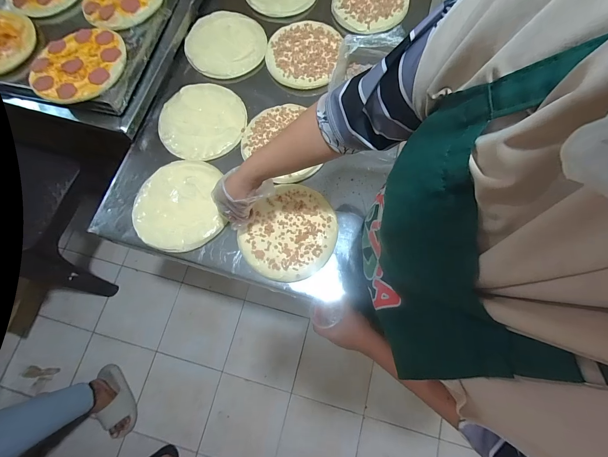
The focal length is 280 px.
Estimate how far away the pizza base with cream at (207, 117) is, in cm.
64.7
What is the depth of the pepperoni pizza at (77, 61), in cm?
60.1
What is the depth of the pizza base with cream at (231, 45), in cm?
70.2
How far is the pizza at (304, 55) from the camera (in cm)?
70.2
